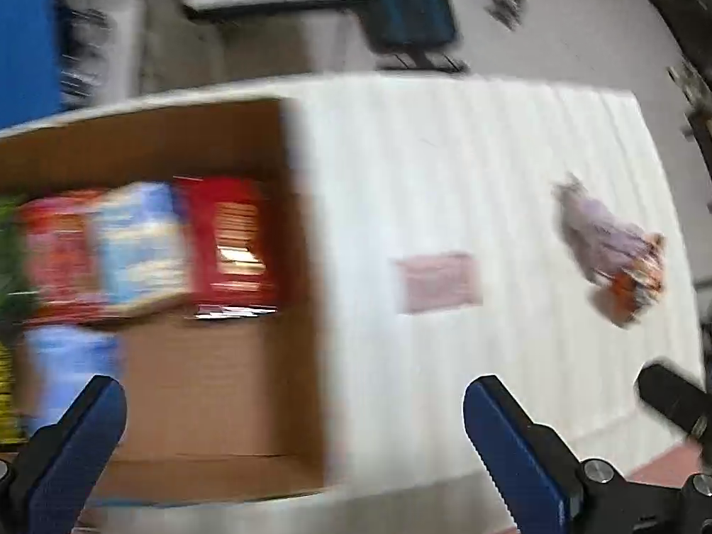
If a grasp were aimed at the exact centre of this view, on which side of the gripper would the striped cloth at (467, 212) be, right or left? Right
If the small label card at (439, 283) should be pushed away from the red patterned packet at (59, 254), do the fingers go on its right or left side in the camera image? Left
To move the red patterned packet at (59, 254) away from the middle of the image, do I slide it right or left? Left
